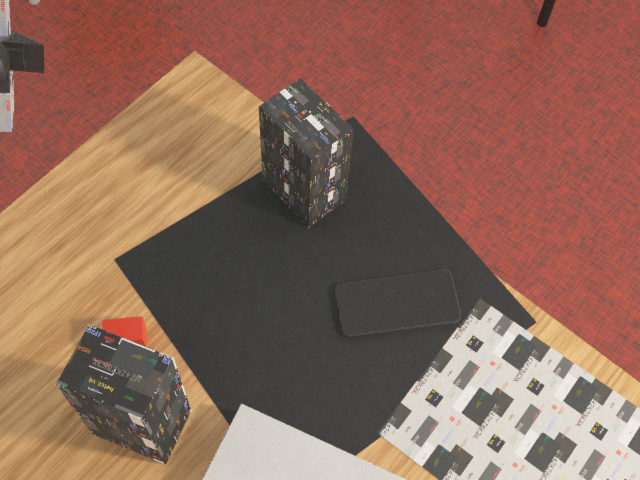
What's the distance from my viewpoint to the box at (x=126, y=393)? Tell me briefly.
Around 33.6 in.
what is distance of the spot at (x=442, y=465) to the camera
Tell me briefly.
Around 39.7 in.
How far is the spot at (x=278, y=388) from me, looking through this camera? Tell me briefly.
Roughly 41.1 in from the viewpoint.
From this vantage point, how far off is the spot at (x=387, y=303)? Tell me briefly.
42.8 in.
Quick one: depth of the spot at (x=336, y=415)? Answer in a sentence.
The camera is 40.6 in from the spot at (x=336, y=415).
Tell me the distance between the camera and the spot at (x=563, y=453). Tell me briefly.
Roughly 40.1 in from the viewpoint.
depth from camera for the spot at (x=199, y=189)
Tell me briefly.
Estimated at 45.7 in.
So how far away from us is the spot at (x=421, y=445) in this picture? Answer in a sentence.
The spot at (x=421, y=445) sits about 40.1 in away.
